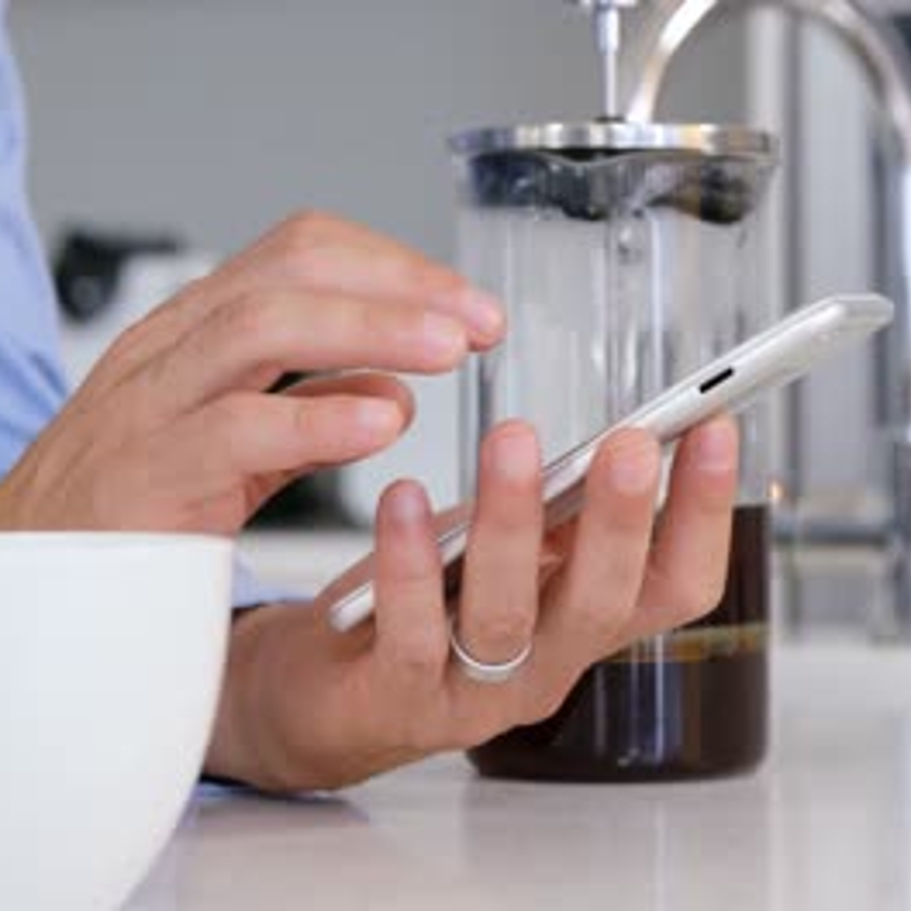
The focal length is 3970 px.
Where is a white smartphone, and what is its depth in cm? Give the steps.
Position in the image: (678, 419)
Endpoints: (332, 619), (885, 301)
Size in pixels = √((885 - 332)² + (619 - 301)²) = 638 px
Actual size ≈ 14.6 cm
Depth = focal length × actual size / size in pixels = 3970 × 14.6 / 638 = 90.8 cm
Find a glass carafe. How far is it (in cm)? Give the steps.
Position in the image: (605, 350)
Endpoints: (605, 122), (667, 778)
Size in pixels = √((667 - 605)² + (778 - 122)²) = 659 px
Actual size ≈ 18.2 cm
Depth = focal length × actual size / size in pixels = 3970 × 18.2 / 659 = 109.6 cm
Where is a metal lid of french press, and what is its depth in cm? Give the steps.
Position in the image: (619, 170)
Endpoints: (464, 167), (771, 170)
Size in pixels = √((771 - 464)² + (170 - 167)²) = 307 px
Actual size ≈ 8.4 cm
Depth = focal length × actual size / size in pixels = 3970 × 8.4 / 307 = 108.6 cm
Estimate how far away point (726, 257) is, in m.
1.111
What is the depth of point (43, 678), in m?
0.828
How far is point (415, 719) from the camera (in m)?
1.025
